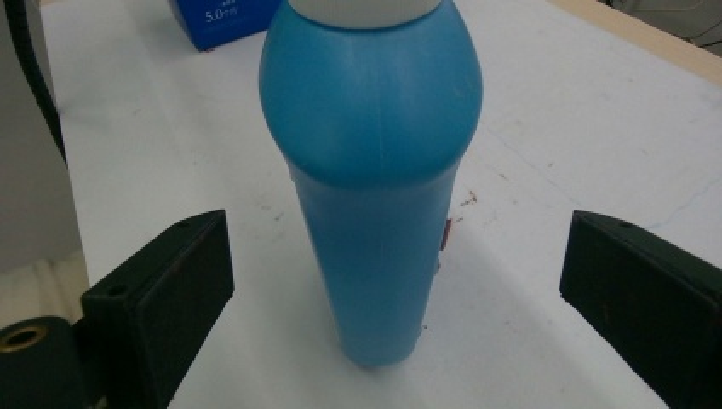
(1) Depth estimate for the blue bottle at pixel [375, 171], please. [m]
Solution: 0.073m
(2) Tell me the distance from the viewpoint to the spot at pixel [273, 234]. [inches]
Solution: 9.9in
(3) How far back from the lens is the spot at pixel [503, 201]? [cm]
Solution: 25.9cm
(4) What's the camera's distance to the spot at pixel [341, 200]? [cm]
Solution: 8.0cm
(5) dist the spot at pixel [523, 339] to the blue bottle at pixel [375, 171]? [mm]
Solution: 178mm
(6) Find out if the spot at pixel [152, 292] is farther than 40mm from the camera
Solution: yes
